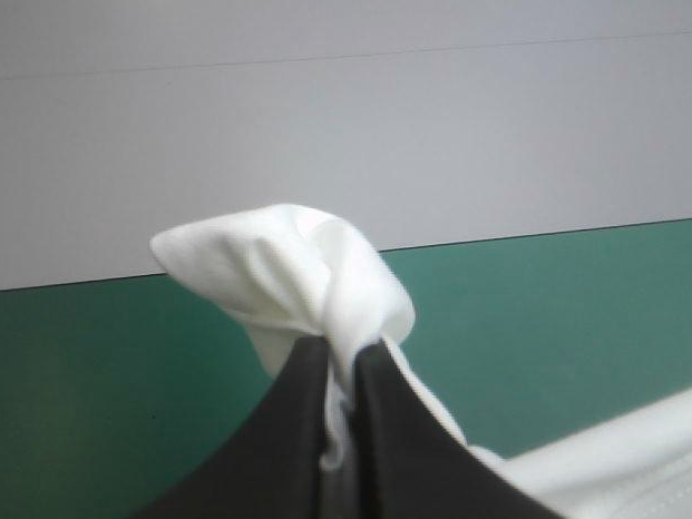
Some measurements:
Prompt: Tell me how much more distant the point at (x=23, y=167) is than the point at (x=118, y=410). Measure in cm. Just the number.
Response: 12.1

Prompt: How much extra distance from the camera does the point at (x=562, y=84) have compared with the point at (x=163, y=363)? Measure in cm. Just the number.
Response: 18.7

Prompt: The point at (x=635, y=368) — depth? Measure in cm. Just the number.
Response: 43.1

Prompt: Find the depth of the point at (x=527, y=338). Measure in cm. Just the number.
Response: 44.2

